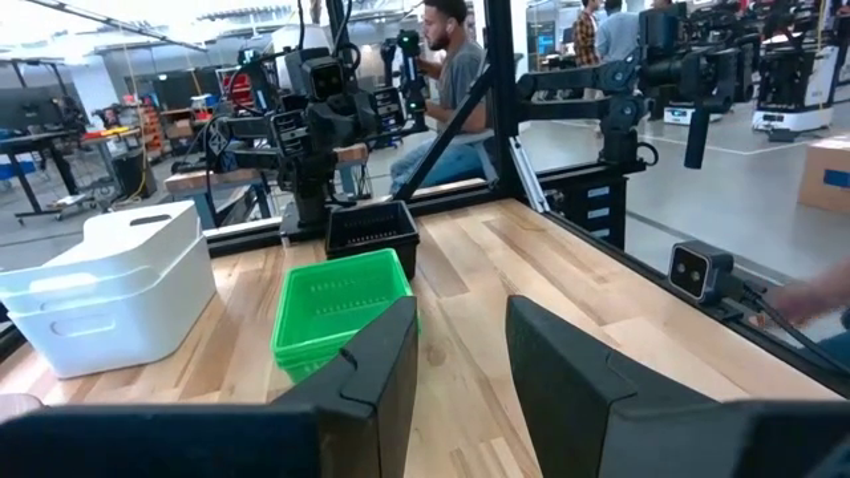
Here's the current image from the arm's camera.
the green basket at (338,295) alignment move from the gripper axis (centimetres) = left: 11.0 / down: 15.9
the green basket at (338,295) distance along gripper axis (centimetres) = 32.4
